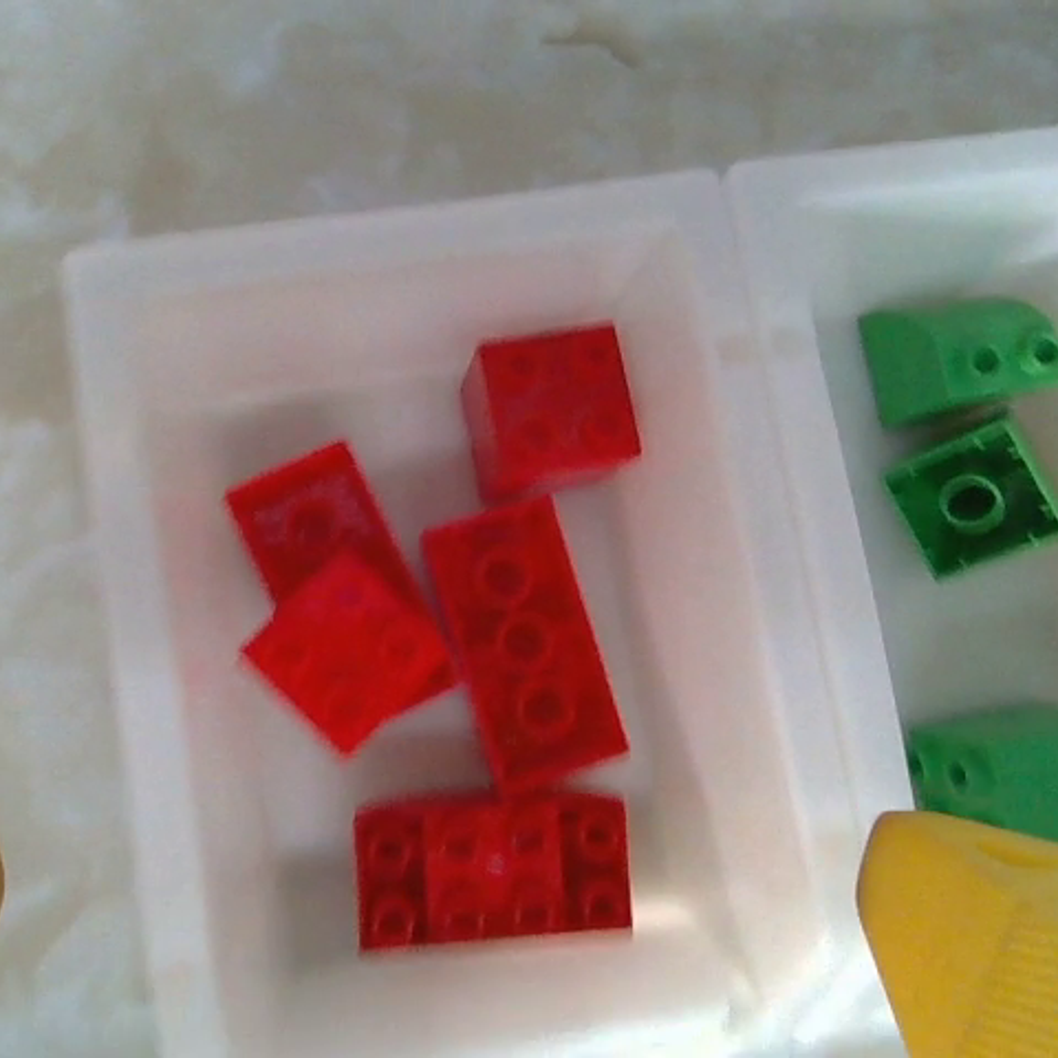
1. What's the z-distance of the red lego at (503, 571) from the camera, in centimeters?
approx. 20.4 centimeters
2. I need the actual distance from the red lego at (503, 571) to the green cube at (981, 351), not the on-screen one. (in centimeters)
approx. 12.8 centimeters
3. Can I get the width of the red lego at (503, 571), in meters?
approx. 0.032 meters
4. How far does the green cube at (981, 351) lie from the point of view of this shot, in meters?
approx. 0.208 meters
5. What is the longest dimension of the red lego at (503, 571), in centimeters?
approx. 6.3 centimeters
